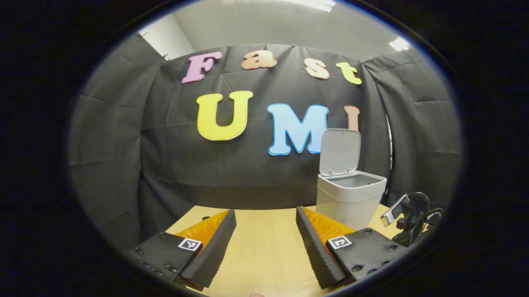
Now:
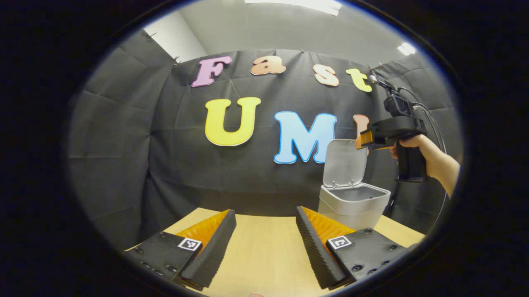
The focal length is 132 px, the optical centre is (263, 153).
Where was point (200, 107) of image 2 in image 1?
[191, 103]
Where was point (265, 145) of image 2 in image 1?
[258, 138]
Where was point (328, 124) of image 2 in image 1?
[320, 115]
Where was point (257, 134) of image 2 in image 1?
[251, 127]
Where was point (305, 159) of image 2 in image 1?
[299, 150]
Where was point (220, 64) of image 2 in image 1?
[210, 60]
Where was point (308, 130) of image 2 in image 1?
[301, 121]
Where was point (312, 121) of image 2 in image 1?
[304, 112]
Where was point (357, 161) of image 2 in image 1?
[351, 150]
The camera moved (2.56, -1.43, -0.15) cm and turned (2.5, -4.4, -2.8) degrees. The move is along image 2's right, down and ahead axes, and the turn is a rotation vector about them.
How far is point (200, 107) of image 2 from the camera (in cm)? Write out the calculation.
Match in image 1: (191, 103)
Lens distortion: too large to triangulate
Estimated depth ≈ 76.5 cm
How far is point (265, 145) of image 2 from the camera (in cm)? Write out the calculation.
Match in image 1: (258, 138)
Lens distortion: small
Without the rotation = (258, 138) rotated by (-2.5, 4.4, 2.8) degrees = (269, 144)
Parallax in x = 269 - 265 = 4 px, too small to triangulate
Estimated depth ≈ 73.6 cm
